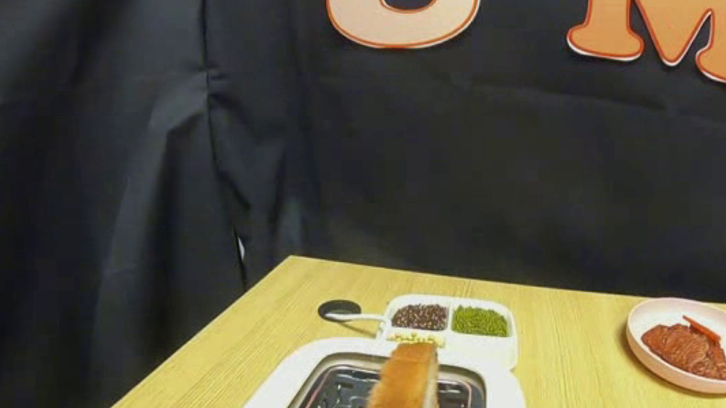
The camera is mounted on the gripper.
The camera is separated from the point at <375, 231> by 87 cm.
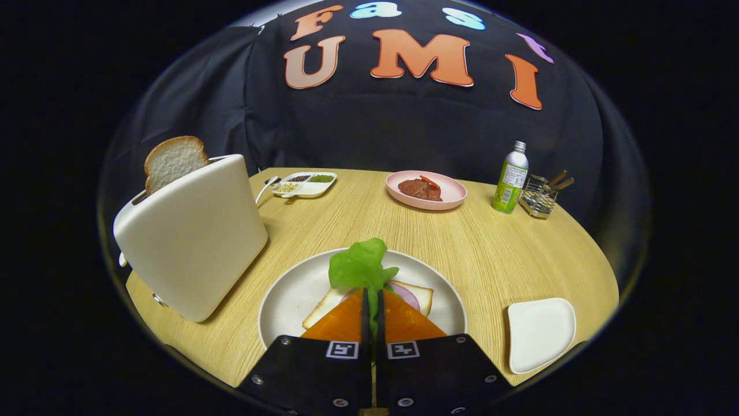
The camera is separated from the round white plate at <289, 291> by 18 cm.
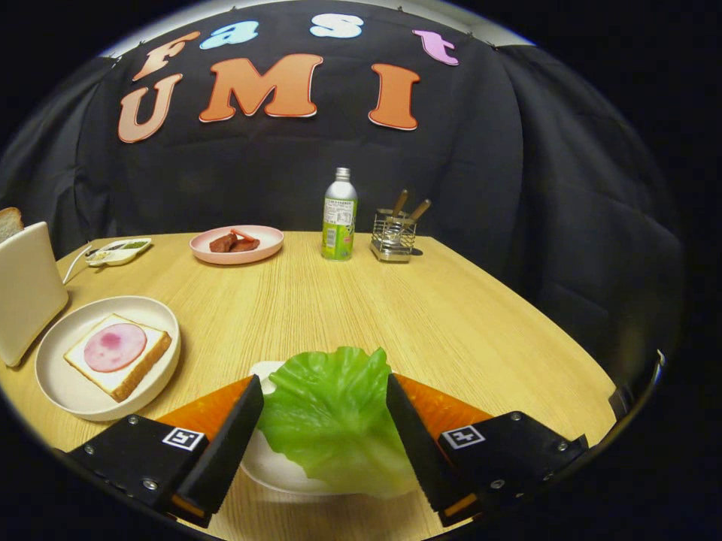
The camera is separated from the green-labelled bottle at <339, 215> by 45 cm.
